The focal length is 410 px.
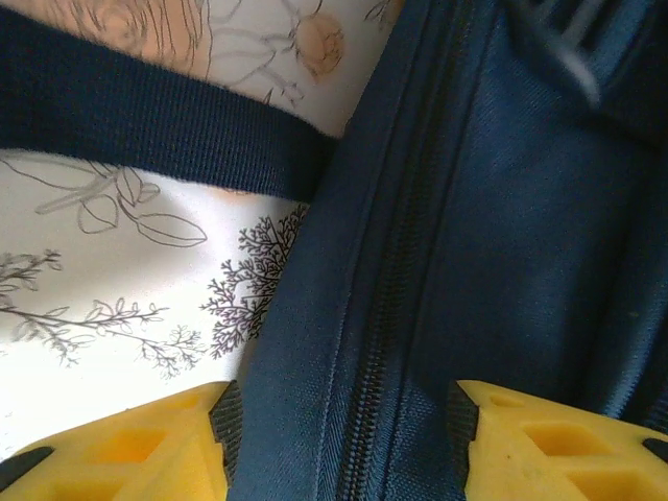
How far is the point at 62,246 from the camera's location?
0.302 feet

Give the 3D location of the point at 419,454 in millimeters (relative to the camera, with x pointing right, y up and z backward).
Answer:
(21, -52, -103)

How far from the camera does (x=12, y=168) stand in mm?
81

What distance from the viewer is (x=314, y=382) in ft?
0.361

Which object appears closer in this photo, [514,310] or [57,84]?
[57,84]

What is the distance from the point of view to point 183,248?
0.114 meters

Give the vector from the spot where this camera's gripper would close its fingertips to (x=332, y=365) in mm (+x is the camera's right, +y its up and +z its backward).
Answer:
(-3, 4, -13)

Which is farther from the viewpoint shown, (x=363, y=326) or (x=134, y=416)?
(x=363, y=326)

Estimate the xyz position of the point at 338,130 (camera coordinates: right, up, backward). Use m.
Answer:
(0.000, 0.040, -0.137)

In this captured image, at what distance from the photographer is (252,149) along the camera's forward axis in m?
0.115

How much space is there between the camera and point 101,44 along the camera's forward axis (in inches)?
3.30

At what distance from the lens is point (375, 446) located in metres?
0.102

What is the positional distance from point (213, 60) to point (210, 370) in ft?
0.313

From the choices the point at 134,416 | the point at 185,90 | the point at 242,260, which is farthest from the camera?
the point at 242,260

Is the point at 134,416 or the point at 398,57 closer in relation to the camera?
the point at 134,416

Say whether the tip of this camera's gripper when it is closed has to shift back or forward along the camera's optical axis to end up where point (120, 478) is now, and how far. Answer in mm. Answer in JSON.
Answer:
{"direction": "back", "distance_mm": 37}

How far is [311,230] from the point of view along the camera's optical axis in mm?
125

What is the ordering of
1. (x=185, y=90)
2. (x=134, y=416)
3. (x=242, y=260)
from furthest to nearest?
(x=242, y=260) > (x=185, y=90) > (x=134, y=416)

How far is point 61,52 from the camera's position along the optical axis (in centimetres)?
7.9

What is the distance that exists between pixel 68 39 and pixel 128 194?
3.4 centimetres

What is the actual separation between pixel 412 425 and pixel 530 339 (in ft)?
0.134

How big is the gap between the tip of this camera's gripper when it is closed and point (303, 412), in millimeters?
24

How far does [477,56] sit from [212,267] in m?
0.094

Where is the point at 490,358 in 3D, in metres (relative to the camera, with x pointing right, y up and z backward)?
(0.041, -0.029, -0.110)

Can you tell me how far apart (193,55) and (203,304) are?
7.0cm

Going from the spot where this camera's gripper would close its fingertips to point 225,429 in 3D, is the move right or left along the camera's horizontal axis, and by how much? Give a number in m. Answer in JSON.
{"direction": "left", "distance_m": 0.024}

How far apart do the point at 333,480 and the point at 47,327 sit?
0.263 ft
